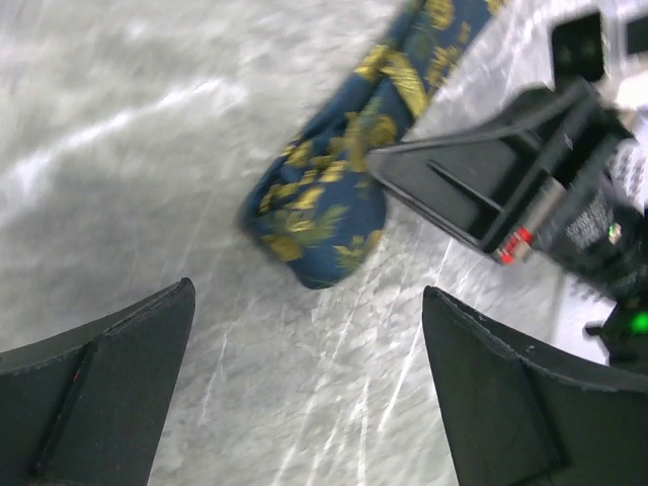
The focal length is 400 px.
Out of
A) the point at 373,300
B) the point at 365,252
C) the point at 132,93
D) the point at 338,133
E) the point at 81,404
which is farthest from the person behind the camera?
the point at 373,300

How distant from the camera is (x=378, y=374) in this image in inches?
10.92

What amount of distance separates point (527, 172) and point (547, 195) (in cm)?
1.7

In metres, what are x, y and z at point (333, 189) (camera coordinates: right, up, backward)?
(0.005, 0.023, -0.164)

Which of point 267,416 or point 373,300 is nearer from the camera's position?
point 267,416

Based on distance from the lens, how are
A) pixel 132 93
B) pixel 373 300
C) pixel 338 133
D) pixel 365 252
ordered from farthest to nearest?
pixel 373 300, pixel 338 133, pixel 365 252, pixel 132 93

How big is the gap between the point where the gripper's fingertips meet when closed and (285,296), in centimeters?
6.7

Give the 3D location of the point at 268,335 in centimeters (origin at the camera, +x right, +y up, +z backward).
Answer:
(-2.9, -4.8, -21.1)

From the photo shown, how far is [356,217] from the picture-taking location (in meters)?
0.17

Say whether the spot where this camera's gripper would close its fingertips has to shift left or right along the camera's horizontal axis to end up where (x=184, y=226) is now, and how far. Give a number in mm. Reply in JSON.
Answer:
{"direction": "left", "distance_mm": 54}

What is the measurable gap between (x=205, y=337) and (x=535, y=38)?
14.68 inches

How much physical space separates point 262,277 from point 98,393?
11.8 centimetres

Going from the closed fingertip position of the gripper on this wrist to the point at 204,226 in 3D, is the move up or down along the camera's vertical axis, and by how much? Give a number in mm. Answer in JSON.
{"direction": "up", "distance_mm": 26}

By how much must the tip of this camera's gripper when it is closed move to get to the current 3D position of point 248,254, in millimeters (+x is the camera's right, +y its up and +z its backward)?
(-31, 13, -46)

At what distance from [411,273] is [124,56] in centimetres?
21.5

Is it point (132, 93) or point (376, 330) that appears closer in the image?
point (132, 93)

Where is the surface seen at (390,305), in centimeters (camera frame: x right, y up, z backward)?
(4.7, -4.1, -27.4)

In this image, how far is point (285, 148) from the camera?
19.9cm

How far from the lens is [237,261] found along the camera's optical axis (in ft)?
0.63

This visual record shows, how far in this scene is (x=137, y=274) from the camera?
163 millimetres

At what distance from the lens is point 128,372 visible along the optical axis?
101 mm

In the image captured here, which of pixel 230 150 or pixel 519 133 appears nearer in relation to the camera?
pixel 230 150

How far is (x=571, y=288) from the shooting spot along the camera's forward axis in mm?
510

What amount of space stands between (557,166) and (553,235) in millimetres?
38

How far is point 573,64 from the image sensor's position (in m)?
0.24

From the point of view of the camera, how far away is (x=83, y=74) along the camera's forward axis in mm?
140

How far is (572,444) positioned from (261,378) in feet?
0.57
